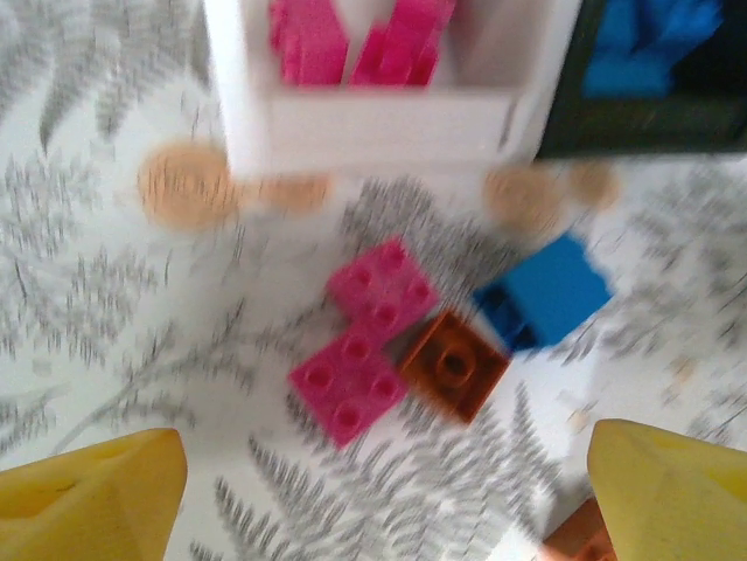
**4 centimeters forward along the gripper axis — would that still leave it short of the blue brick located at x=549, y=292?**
yep

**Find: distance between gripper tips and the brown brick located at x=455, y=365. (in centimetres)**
7.8 centimeters

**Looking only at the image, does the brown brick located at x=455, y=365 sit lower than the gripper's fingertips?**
nope

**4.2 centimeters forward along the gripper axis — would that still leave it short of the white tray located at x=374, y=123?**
yep

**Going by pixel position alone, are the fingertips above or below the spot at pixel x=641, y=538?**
above

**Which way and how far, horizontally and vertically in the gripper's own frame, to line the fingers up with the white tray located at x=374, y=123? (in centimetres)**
left by 0.3 centimeters, then up by 5.2 centimeters

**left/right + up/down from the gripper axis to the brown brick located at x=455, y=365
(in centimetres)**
right by 2.7 centimeters, then down by 2.9 centimeters

